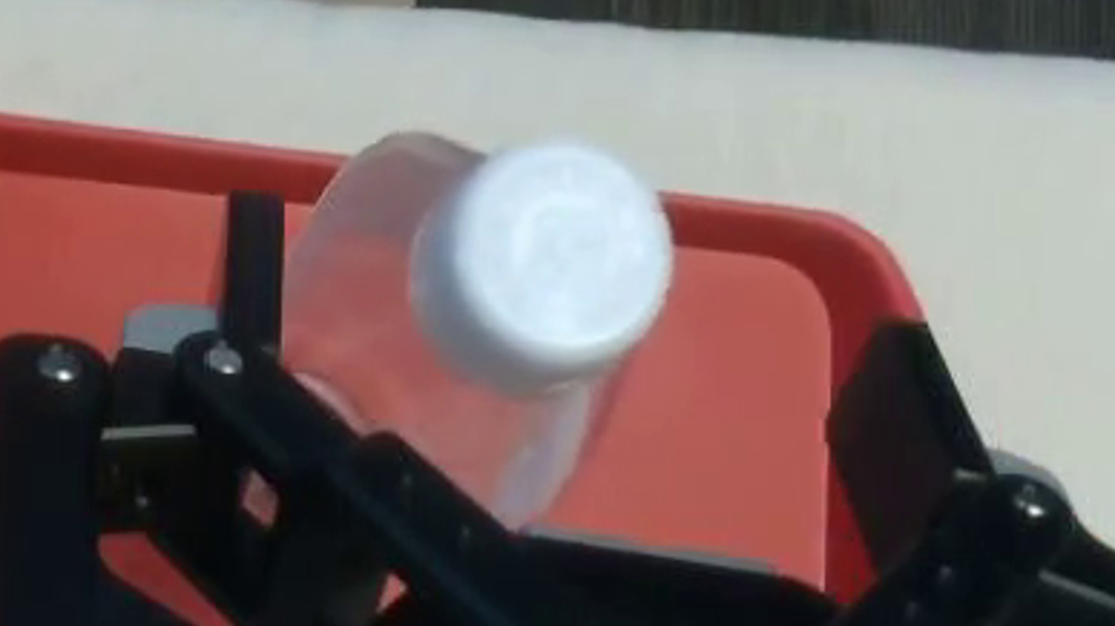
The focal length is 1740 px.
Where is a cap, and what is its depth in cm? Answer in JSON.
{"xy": [541, 259], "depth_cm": 23.6}
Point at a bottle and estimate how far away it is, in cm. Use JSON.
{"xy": [472, 294], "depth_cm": 23.4}
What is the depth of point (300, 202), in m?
0.461
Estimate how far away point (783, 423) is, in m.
0.488
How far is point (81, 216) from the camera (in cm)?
45.2
